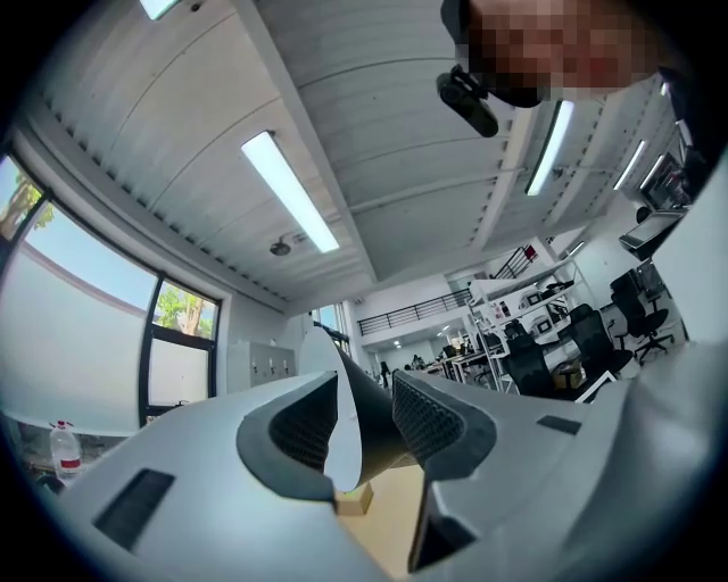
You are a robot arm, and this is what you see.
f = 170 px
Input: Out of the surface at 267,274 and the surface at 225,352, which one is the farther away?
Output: The surface at 267,274.
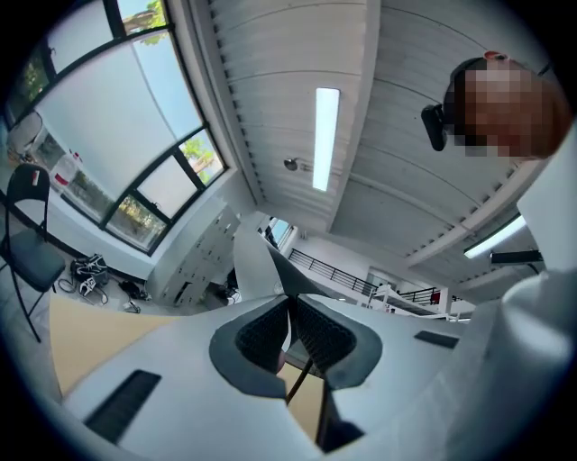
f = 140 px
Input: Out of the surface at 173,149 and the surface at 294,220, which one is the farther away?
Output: The surface at 294,220.
